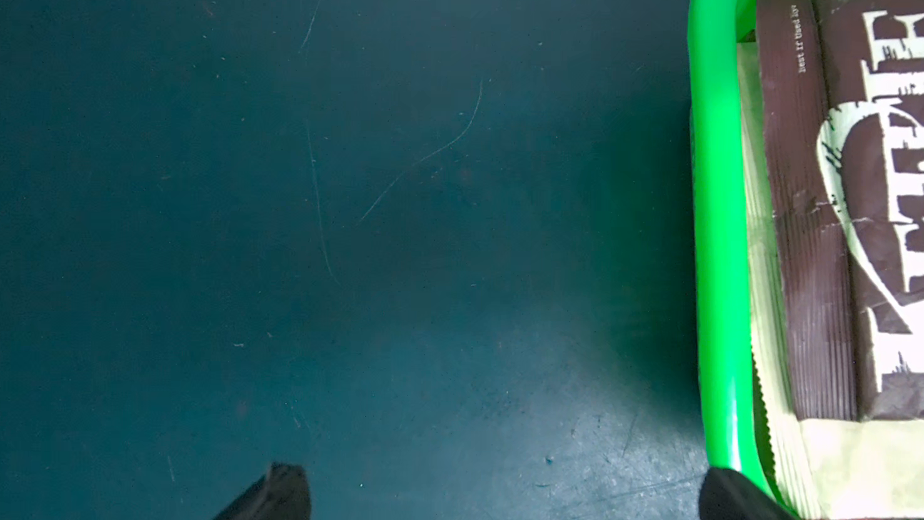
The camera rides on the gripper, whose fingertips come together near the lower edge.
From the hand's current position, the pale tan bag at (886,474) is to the right.
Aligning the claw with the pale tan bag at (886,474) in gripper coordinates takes 143 millimetres right and 52 millimetres down.
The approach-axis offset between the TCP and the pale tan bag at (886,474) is 43 millimetres.
